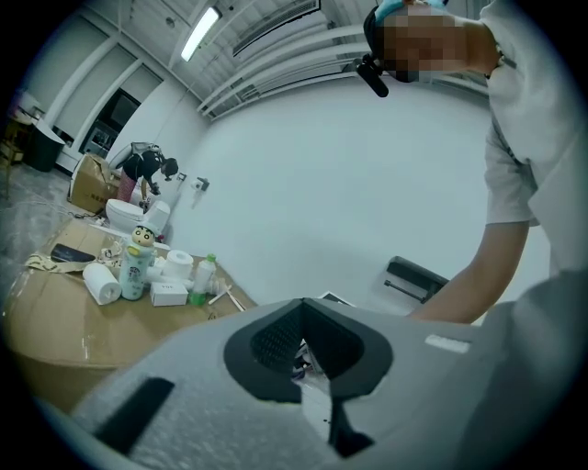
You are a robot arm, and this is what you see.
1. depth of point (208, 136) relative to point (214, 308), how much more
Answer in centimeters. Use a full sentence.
The depth of point (208, 136) minus the depth of point (214, 308) comes out to 162.1 cm.
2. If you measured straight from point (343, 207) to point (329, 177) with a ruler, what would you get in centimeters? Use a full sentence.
The vector from point (343, 207) to point (329, 177) has a length of 18.3 cm.
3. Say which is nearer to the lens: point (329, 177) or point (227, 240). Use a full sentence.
Of point (329, 177) and point (227, 240), nearest the camera position is point (329, 177).
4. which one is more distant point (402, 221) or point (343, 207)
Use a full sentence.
Of point (402, 221) and point (343, 207), the one with the larger depth is point (343, 207).
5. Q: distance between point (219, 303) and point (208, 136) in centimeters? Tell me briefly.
The 3D distance between point (219, 303) and point (208, 136) comes to 297.5 cm.
